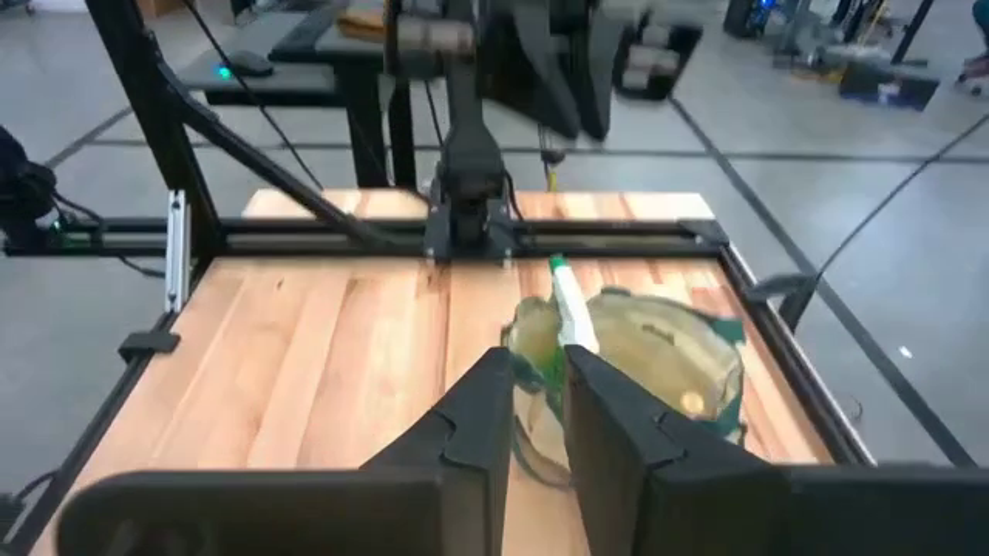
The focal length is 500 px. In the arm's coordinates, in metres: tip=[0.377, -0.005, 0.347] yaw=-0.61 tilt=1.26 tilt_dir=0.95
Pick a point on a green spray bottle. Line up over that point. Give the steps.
Green spray bottle: pixel (572, 315)
Spot straight below the gripper: below the picture
Error right in the picture ≈ 0.063 m
Error up in the picture ≈ 0.232 m
Picture right, in the arm's axes = (cos(yaw), sin(yaw)) = (cos(-0.61), sin(-0.61)) = (0.820, -0.573)
Picture up, in the arm's axes = (-sin(yaw), cos(yaw)) = (0.573, 0.820)
Move = error right * picture right + error up * picture up = 0.063 * (0.820, -0.573) + 0.232 * (0.573, 0.820) = (0.185, 0.154) m
Goal = tip + move = (0.377, -0.005) + (0.185, 0.154) = (0.562, 0.149) m
Length of the move = sqrt(0.185^2 + 0.154^2) = 0.241 m
Lined up before moving (within 0.02 m)? 0.241 >= 0.02, so no
